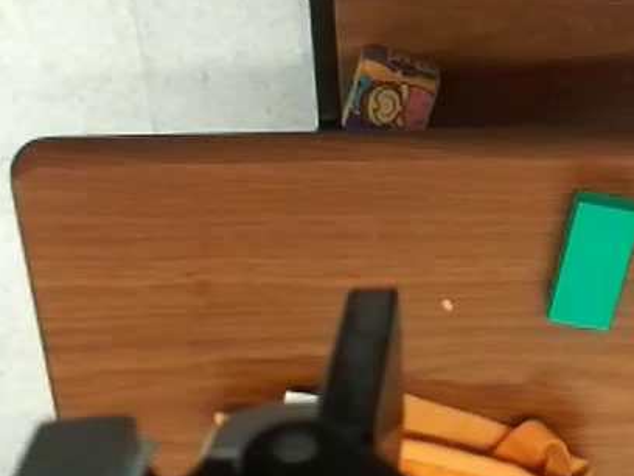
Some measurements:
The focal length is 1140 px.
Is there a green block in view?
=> yes
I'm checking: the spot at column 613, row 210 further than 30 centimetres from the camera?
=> yes
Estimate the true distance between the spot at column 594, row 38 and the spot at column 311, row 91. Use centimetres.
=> 32.4 centimetres
